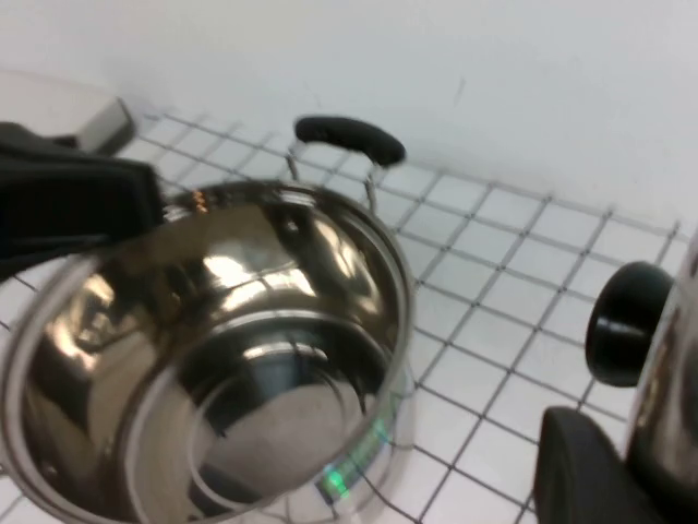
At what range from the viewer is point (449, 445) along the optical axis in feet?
1.401

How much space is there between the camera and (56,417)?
0.376 metres

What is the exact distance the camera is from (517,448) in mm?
419

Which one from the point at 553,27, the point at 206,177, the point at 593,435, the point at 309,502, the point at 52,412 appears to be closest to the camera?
the point at 593,435

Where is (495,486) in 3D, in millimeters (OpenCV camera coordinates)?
(91, 128, 405)

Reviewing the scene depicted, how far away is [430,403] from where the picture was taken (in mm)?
449

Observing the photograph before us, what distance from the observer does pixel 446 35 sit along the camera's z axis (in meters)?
0.490

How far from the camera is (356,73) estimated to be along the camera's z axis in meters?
0.561

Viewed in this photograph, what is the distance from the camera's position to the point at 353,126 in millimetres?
406

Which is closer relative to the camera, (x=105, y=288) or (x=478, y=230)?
(x=105, y=288)

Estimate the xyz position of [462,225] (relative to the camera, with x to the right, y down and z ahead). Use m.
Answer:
(0.097, -0.042, 0.550)

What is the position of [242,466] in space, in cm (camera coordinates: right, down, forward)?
(-6.8, 12.6, 43.9)

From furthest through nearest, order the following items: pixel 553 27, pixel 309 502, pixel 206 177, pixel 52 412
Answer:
1. pixel 206 177
2. pixel 553 27
3. pixel 52 412
4. pixel 309 502

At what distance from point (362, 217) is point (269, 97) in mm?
292

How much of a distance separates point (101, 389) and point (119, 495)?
0.213 feet

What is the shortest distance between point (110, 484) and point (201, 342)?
11.5cm

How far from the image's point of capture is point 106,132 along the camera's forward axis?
757 mm

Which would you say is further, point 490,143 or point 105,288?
point 490,143

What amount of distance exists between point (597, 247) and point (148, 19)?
465mm

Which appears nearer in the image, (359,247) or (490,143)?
(359,247)

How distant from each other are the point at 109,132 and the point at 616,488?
0.763m

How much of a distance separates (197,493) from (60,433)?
0.329ft

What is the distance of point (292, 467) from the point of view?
432 millimetres
